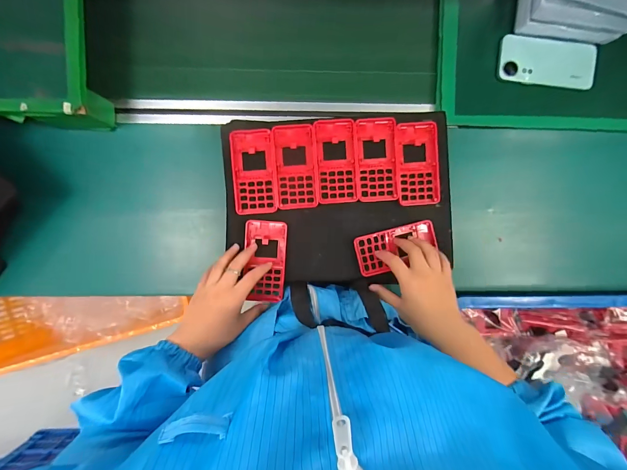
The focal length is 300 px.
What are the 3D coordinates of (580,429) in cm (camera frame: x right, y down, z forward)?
(26.6, 19.4, 29.7)

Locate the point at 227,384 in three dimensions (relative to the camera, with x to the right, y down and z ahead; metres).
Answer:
(-0.065, 0.113, 0.227)

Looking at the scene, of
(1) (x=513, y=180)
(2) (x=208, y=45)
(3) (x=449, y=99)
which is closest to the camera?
(3) (x=449, y=99)

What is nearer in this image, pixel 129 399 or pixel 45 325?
pixel 129 399

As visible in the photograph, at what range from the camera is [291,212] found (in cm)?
45.5

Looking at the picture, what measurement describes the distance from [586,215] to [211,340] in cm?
79.5

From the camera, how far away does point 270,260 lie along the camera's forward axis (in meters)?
0.463

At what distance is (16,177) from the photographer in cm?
46.8

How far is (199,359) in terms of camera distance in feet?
1.203

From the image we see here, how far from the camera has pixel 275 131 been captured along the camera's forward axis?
44.5 centimetres

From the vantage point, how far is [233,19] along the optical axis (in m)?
0.594

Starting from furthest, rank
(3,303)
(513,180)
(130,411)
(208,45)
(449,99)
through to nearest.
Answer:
1. (3,303)
2. (513,180)
3. (208,45)
4. (449,99)
5. (130,411)

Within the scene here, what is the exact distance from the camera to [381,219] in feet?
1.561

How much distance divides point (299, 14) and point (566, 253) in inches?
32.11

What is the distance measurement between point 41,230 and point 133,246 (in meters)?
0.174

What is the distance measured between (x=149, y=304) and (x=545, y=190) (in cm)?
112.9

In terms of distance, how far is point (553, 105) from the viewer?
23.10 inches

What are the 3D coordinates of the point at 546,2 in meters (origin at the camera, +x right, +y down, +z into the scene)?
(0.349, -0.349, 0.448)

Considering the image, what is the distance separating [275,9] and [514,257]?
33.65 inches

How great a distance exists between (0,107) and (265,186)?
0.389m

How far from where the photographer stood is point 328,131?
0.454 meters

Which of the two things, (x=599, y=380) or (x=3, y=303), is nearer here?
(x=599, y=380)

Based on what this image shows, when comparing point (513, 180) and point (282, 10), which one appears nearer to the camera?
point (282, 10)
